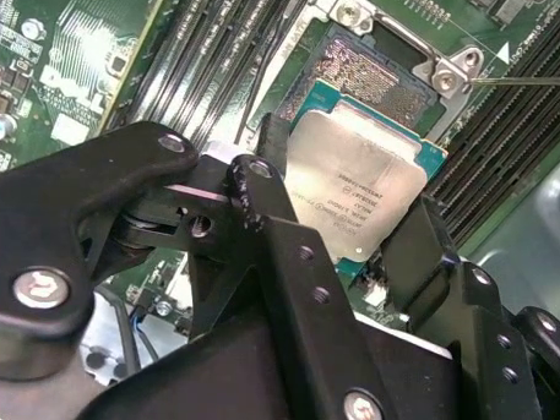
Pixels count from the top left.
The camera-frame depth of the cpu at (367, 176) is 5.5 inches.
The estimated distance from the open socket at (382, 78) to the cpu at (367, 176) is 2.7 inches.
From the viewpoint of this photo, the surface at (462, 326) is 3.8 inches away.
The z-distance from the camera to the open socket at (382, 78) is 7.5 inches.
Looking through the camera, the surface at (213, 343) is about 2.7 inches away.
